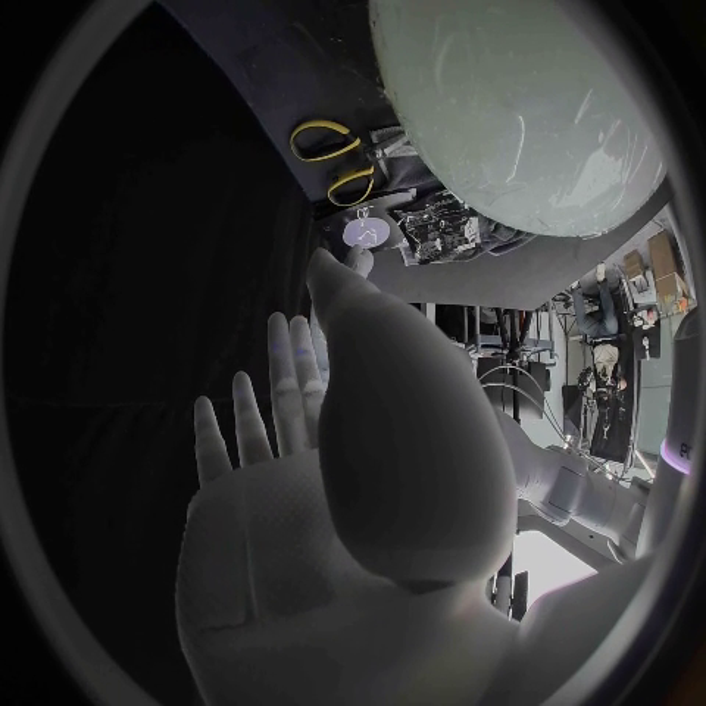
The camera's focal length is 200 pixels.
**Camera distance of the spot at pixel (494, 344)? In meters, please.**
1.151m

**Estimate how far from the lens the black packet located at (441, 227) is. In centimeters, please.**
31.3cm

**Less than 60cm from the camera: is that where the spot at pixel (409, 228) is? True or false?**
true

